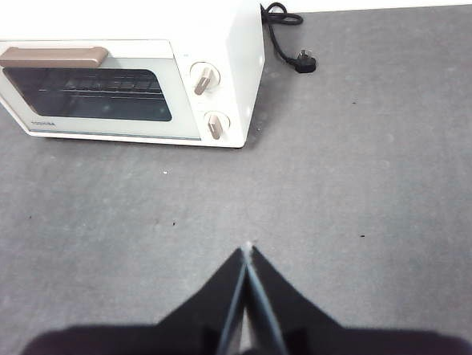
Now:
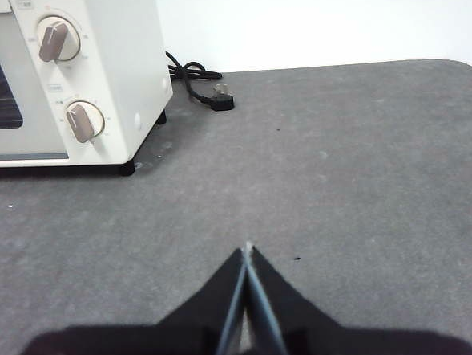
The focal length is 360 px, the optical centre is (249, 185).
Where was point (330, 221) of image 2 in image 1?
[388, 206]
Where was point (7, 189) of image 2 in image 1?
[157, 156]
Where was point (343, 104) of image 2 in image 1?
[415, 71]
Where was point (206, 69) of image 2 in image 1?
[287, 10]
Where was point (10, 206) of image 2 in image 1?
[165, 173]
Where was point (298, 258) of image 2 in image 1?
[363, 235]
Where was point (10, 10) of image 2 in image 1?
[172, 57]
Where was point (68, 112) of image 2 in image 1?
[209, 123]
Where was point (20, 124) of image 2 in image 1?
[170, 119]
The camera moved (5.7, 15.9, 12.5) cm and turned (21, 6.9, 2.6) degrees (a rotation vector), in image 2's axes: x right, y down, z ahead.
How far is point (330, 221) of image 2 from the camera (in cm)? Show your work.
Same point in image 1: (388, 206)
Lens distortion: small
Corrected for the turn = (388, 206) rotated by (-21, -6.9, -2.6) degrees = (354, 338)
Disparity in y = 338 - 221 = 117 px
Pixels from centre = 338 - 185 = 153 px
Depth = (focal length × move down - pixels from centre × move ahead) / disparity = (360 × 15.9 - 153 × 12.5) / 117 = (5724 - 1912.5) / 117 = 3811.5 / 117 = 32.6 cm
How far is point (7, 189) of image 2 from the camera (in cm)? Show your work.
Same point in image 1: (157, 156)
Lens distortion: small
Corrected for the turn = (157, 156) rotated by (-21, -6.9, -2.6) degrees = (105, 298)
Disparity in y = 298 - 189 = 109 px
Pixels from centre = 298 - 185 = 113 px
Depth = (focal length × move down - pixels from centre × move ahead) / disparity = (360 × 15.9 - 113 × 12.5) / 109 = (5724 - 1412.5) / 109 = 4311.5 / 109 = 39.6 cm
